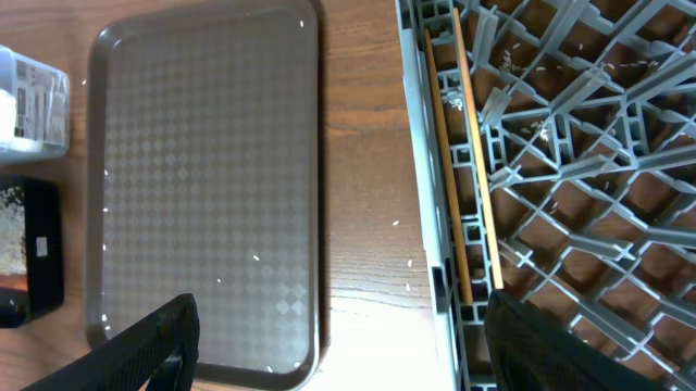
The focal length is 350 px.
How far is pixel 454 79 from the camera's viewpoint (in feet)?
1.029

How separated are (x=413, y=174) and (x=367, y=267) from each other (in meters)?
0.100

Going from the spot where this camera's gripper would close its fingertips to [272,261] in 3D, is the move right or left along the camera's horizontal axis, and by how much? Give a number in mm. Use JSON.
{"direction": "left", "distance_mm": 75}

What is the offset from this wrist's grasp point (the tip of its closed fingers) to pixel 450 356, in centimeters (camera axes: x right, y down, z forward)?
(6.7, 6.8, 12.6)

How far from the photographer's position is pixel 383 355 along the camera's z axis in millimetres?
332

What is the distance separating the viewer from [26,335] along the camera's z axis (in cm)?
46.6

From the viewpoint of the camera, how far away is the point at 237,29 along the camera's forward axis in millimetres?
388

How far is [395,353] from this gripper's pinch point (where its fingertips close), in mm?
265

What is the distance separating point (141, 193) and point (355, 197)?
0.856 ft

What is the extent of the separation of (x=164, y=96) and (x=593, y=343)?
0.494 meters

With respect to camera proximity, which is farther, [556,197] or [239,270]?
[239,270]

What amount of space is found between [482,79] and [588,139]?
0.097m

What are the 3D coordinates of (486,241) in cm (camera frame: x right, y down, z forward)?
(11.8, 4.0, 29.4)

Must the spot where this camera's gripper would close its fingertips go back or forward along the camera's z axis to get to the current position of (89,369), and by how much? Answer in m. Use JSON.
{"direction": "back", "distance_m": 0.034}

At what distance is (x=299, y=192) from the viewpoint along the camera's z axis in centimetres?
36.0

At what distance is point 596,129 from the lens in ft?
0.879

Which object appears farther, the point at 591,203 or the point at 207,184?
the point at 207,184

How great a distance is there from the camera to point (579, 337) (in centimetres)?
28.6

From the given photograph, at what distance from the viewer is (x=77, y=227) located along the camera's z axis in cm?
44.5

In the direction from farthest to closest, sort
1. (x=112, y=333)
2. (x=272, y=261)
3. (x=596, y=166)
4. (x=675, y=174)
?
(x=112, y=333) → (x=272, y=261) → (x=675, y=174) → (x=596, y=166)

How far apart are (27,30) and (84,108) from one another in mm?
158

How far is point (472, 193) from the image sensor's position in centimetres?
30.3

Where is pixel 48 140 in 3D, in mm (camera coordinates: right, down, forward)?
(-360, -65, 425)

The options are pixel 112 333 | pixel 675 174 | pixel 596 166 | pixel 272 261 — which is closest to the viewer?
pixel 596 166

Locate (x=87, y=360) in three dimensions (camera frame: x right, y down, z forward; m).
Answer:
(-0.046, 0.030, 0.063)

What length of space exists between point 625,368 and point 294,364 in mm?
342

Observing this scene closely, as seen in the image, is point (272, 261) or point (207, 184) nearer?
point (272, 261)
